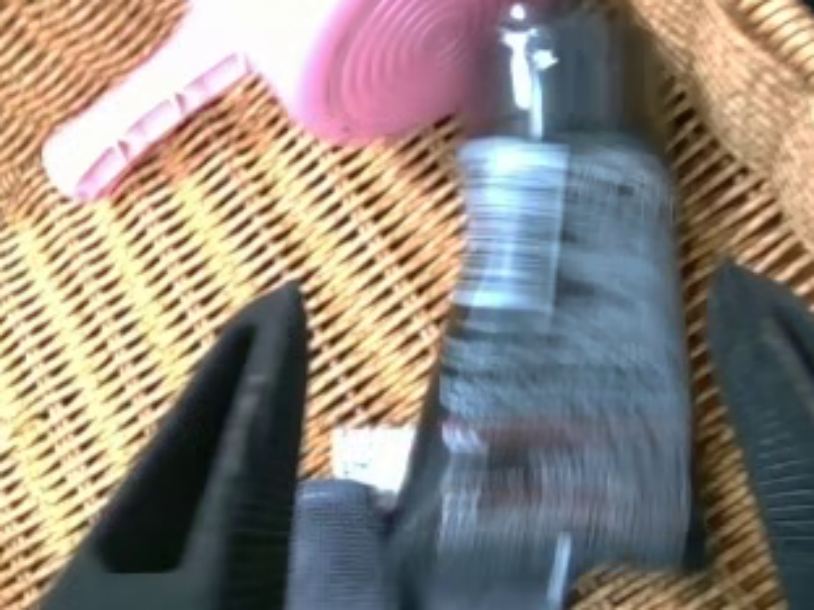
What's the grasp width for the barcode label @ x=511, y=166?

~23 millimeters.

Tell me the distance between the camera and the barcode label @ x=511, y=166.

~195 millimeters.

